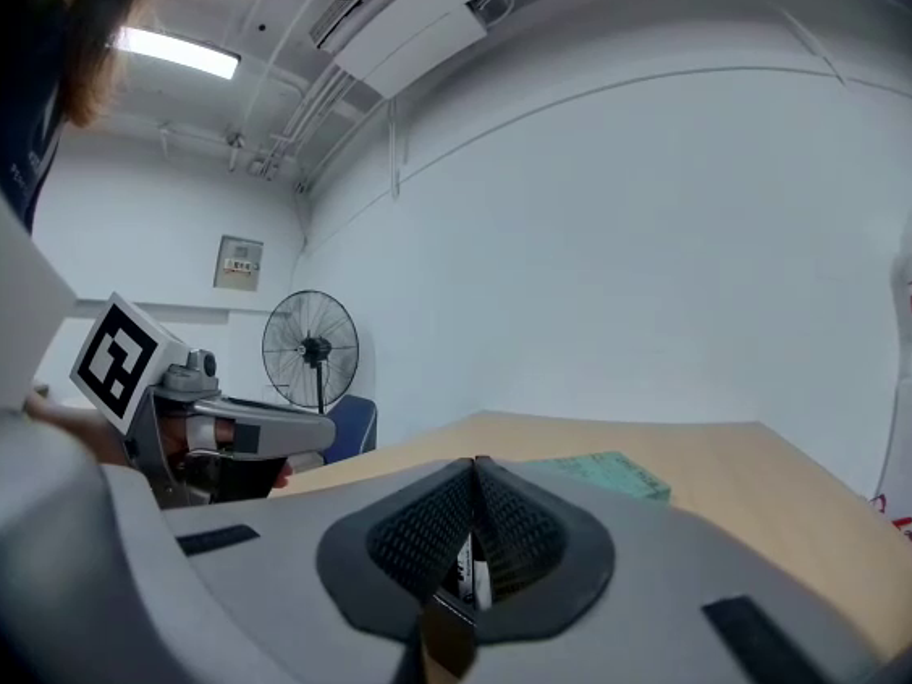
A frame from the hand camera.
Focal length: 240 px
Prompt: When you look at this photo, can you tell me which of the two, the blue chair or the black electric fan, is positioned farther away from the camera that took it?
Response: The black electric fan

